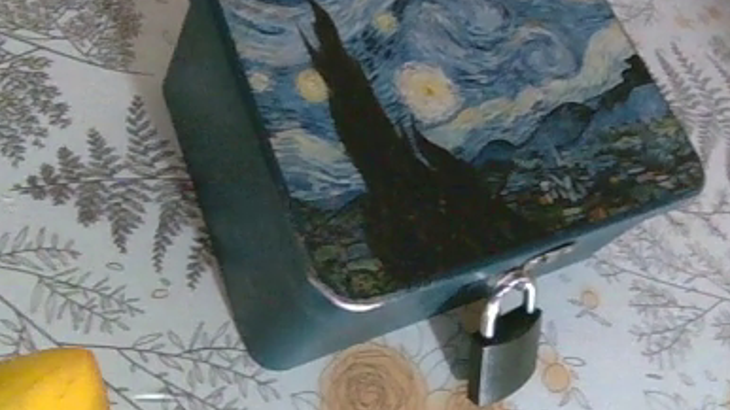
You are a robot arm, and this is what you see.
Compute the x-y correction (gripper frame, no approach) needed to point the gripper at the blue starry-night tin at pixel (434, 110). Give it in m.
left 0.010 and down 0.034
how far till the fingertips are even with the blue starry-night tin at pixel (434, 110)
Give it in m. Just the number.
0.148
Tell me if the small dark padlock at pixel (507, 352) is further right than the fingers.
Yes.
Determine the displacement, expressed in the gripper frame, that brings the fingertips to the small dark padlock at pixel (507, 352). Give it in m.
right 0.016, down 0.122 and forward 0.130
